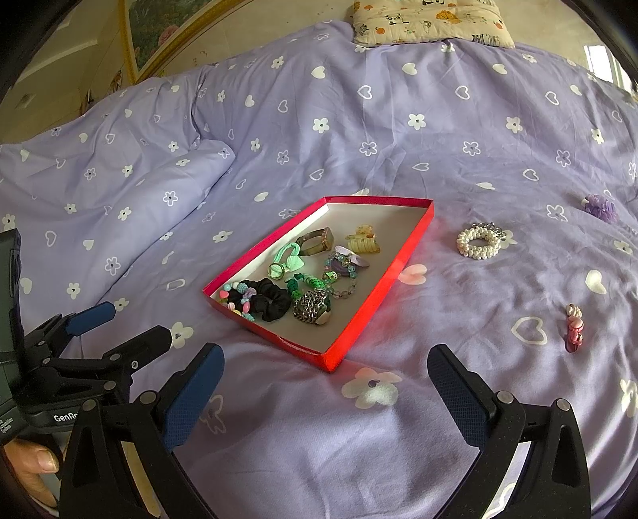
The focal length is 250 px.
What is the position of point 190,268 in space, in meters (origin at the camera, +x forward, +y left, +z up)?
(0.403, 0.232, -0.014)

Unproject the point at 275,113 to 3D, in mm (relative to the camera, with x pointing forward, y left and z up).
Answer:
(612, 126, 419)

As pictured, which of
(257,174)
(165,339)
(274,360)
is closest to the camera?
(165,339)

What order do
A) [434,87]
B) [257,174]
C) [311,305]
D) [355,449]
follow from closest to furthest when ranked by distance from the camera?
[355,449] < [311,305] < [434,87] < [257,174]

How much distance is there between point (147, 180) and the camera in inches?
22.74

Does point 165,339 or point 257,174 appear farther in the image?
point 257,174

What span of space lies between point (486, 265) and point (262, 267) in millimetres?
297

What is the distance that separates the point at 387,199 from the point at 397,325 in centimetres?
24.4

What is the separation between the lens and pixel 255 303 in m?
0.258

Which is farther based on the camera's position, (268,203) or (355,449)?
(268,203)

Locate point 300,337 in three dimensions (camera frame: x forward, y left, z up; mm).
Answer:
(228, 18, -74)

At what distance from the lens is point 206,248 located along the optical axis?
1.479 feet

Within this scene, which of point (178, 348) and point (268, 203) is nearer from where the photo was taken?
point (178, 348)

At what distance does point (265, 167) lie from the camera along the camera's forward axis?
657 mm

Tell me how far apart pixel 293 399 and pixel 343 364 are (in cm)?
5.6

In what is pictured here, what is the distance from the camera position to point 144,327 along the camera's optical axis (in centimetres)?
29.4

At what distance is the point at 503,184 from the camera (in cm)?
34.2

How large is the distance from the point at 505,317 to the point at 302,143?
0.594 meters

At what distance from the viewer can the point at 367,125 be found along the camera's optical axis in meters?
0.525

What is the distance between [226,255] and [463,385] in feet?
1.335

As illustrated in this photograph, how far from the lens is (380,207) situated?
1.298ft

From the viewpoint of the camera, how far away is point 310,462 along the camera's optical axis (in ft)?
0.350

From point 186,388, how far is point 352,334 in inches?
5.69
